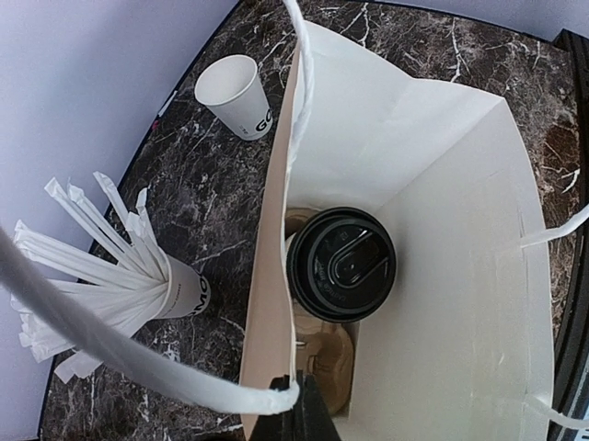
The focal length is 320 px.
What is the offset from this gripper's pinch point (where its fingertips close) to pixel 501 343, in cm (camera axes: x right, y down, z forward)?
(13.3, 2.3, 6.5)

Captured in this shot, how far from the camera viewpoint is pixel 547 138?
0.34 metres

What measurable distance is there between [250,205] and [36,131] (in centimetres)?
36.0

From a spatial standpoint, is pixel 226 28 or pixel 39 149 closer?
pixel 39 149

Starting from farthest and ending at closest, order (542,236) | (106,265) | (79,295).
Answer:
1. (106,265)
2. (79,295)
3. (542,236)

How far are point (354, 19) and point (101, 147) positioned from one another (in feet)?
1.70

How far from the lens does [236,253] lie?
0.41 metres

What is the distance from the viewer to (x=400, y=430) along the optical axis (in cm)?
20.5

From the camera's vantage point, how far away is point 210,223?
17.29 inches

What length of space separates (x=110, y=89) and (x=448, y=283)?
0.57 meters

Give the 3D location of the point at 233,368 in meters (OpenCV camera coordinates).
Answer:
(-0.067, 0.185, 0.364)

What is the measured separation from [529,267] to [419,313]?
3.91 inches

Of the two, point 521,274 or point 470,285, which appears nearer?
point 521,274

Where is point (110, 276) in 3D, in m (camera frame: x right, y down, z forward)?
(-0.195, 0.060, 0.309)

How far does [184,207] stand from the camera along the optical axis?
461 mm

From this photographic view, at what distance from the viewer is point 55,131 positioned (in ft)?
1.30

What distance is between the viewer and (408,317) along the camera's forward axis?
0.24 meters

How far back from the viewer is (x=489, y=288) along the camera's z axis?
0.580 feet

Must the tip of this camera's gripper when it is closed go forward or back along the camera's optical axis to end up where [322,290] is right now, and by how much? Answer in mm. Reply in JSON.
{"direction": "forward", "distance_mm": 131}

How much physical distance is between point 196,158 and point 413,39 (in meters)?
0.42

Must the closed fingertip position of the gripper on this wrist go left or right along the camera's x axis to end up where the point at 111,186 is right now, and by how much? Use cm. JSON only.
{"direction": "left", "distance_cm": 16.2}

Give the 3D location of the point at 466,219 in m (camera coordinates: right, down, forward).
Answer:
(0.131, -0.002, 0.206)

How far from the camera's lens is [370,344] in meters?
0.28

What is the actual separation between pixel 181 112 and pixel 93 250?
30.0cm

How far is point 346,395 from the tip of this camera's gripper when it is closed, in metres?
0.23

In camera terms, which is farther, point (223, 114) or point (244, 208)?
point (244, 208)

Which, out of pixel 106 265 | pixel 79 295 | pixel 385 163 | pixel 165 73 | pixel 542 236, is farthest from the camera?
pixel 165 73
